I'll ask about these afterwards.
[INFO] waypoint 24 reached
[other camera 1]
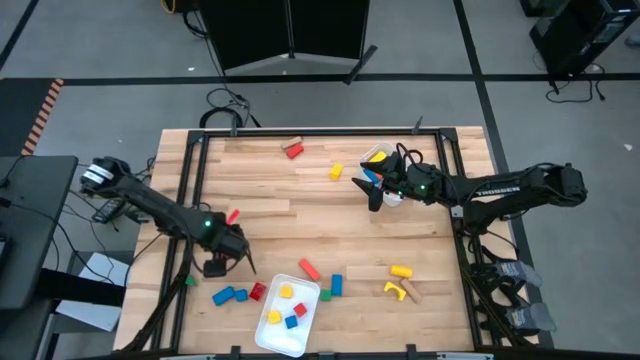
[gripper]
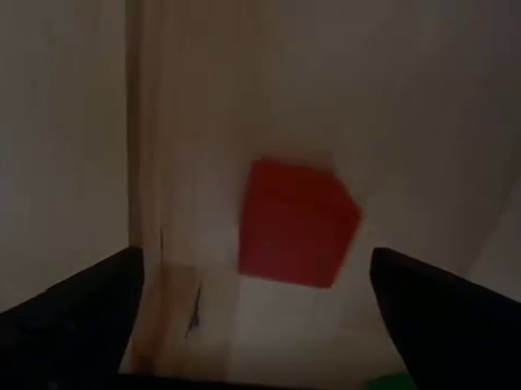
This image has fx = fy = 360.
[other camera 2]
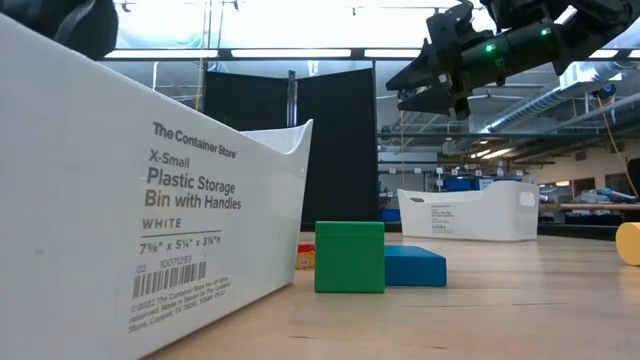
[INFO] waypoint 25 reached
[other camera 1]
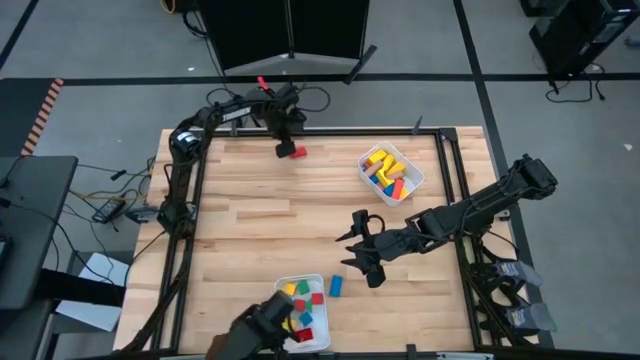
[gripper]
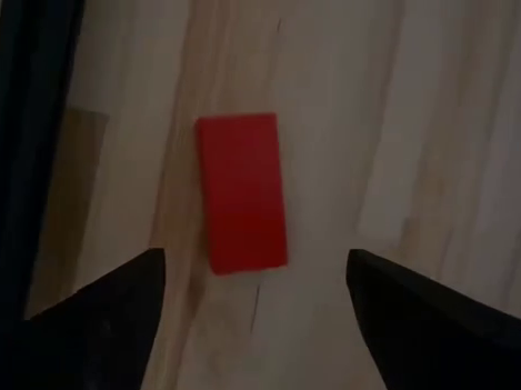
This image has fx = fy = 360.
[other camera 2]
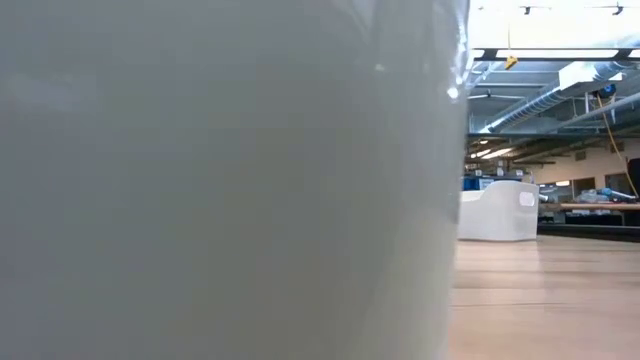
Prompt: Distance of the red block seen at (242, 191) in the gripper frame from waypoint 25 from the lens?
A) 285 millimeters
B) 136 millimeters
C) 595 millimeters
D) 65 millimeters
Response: B) 136 millimeters

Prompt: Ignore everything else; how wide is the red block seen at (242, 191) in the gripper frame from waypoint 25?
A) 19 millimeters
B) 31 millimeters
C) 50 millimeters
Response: B) 31 millimeters

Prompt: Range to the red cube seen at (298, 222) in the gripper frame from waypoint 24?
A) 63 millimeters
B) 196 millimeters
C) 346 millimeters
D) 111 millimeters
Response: D) 111 millimeters

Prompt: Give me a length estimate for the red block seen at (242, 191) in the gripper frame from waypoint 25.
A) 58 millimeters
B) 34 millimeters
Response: A) 58 millimeters

